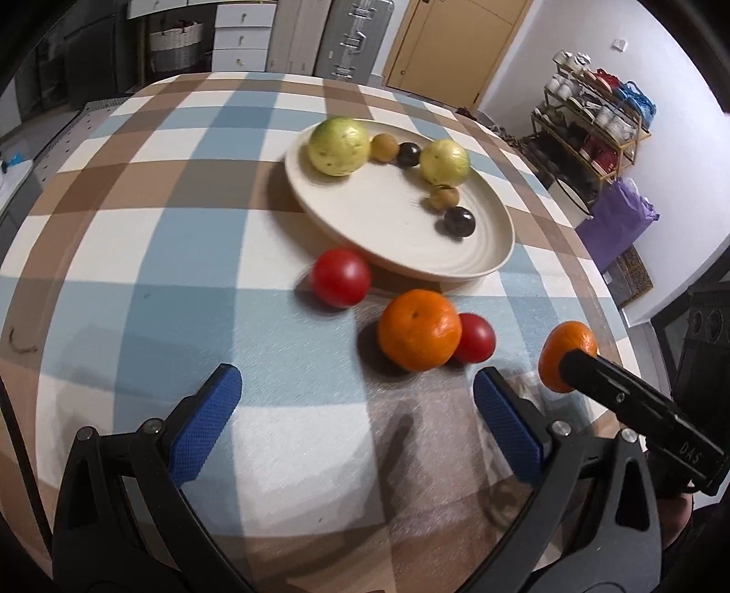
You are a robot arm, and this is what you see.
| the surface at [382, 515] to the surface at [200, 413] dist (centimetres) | 9.6 |
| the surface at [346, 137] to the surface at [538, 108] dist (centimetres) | 177.3 |
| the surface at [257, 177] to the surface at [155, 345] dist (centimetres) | 14.7 |
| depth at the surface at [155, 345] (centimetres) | 11.4 |
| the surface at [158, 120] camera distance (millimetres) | 220 |
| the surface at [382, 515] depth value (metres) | 0.100 |
